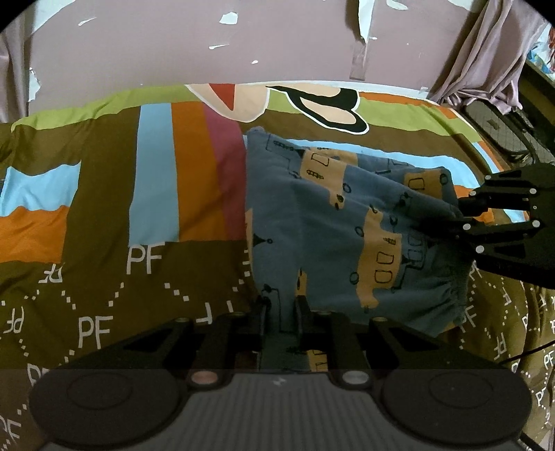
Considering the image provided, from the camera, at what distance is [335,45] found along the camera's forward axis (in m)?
0.380

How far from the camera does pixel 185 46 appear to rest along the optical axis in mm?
292

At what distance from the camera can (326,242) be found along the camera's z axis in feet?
0.608

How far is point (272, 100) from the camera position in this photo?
0.331 m

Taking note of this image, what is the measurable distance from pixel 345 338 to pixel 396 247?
0.144 metres

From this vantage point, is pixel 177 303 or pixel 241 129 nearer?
pixel 177 303

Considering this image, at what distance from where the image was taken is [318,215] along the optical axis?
184 mm

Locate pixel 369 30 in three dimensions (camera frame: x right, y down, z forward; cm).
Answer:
(17.6, -41.5, 36.0)

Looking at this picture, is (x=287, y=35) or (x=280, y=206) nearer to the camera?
(x=280, y=206)

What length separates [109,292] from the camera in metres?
0.167

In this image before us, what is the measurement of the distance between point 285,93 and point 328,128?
0.293 feet

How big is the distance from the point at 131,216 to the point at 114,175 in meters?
0.060

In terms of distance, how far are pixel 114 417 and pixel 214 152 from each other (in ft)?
0.852

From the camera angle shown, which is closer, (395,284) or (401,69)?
(395,284)

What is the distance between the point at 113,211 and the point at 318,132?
26.4 centimetres

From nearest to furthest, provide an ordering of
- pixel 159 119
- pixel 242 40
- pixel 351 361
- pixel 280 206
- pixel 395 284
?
pixel 351 361, pixel 280 206, pixel 395 284, pixel 159 119, pixel 242 40

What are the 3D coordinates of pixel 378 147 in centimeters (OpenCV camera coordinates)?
(14.2, -13.5, 33.8)

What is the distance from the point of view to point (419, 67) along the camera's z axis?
1.570ft

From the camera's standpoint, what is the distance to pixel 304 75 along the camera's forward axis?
0.425 m

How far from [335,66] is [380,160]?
1.127ft

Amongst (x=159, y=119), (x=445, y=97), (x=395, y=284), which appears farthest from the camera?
(x=445, y=97)

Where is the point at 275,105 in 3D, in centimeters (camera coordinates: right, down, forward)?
(-0.7, -19.2, 32.9)

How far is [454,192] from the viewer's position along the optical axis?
193mm
